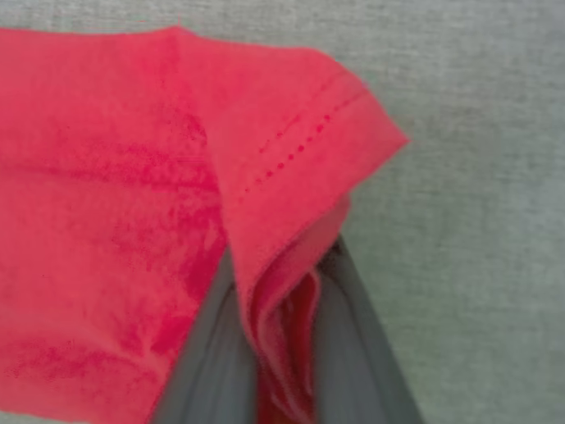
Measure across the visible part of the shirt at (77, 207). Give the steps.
Physical span ≈ 12.9 cm
Endpoints: (69, 421), (84, 34)
Span in pixels = √((84 - 69)² + (421 - 34)²) = 387 px
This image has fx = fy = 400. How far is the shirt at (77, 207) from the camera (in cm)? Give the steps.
Depth = focal length × physical span / span in pixels = 400 × 12.9 / 387 = 13.3 cm
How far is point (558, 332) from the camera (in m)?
0.115
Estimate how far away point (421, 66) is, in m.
0.121
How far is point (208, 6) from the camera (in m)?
0.128
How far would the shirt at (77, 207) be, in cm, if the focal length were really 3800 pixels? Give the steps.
Depth = focal length × physical span / span in pixels = 3800 × 12.9 / 387 = 126.7 cm
